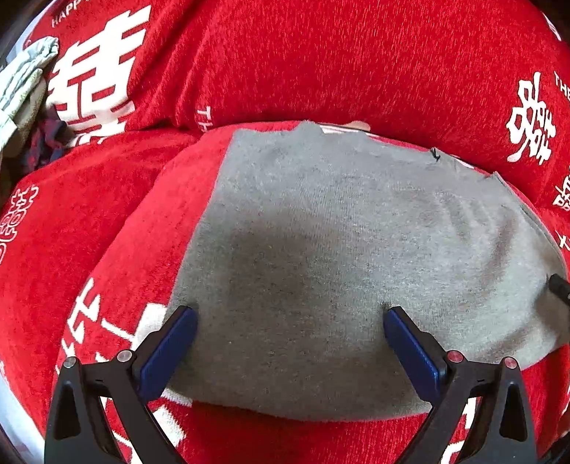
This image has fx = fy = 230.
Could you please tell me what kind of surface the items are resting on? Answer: They are resting on what looks like a sofa or padded seat covered in red fabric with white patterns.
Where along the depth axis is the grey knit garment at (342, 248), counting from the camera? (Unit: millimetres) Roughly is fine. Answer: ~134 millimetres.
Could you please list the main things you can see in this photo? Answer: Grey fabric item, patterned red cover, folded cloths, gripper fingers
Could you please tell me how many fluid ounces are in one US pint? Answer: There are 16 US fluid ounces in one US pint.
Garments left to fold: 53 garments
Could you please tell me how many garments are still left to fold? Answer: There are 53 garments left to fold.
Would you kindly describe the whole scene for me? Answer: A piece of plain grey fabric, which looks like a garment, lies on a red textile with white character-like patterns. Black gripper fingers with dark blue pads reach in from the bottom of the view. Some folded cloths are partly visible at the left edge.
